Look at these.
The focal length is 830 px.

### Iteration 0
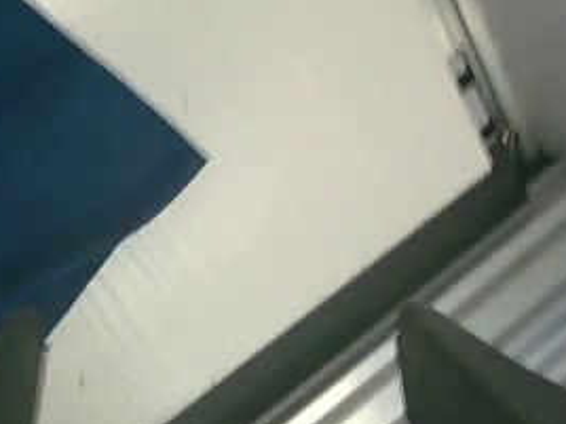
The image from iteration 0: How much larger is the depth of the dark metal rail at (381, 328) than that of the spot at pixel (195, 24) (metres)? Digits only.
0.060

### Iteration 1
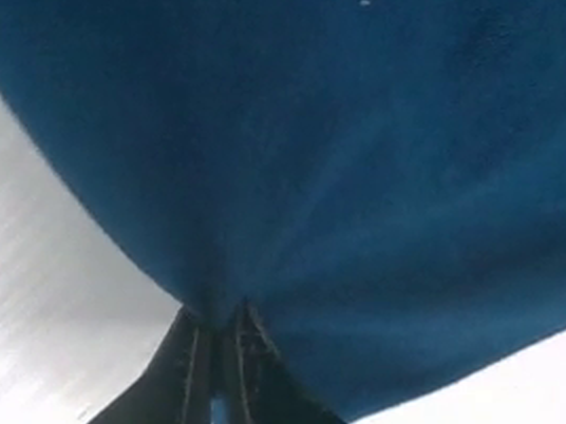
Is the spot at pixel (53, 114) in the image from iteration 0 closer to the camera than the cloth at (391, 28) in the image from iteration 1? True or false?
False
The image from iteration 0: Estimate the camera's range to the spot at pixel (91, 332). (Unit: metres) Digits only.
0.351
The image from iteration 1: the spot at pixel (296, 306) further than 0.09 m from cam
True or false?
True
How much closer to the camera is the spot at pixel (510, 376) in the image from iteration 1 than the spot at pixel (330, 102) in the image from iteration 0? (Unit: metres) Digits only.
0.194
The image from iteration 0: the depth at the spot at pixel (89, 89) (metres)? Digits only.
0.328
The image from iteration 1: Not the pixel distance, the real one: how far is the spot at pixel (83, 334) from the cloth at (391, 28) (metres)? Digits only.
0.079
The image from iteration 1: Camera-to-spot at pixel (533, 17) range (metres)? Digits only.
0.139
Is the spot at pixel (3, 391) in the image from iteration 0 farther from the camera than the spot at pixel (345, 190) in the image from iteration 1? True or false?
False
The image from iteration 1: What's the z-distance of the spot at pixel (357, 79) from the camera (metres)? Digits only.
0.137
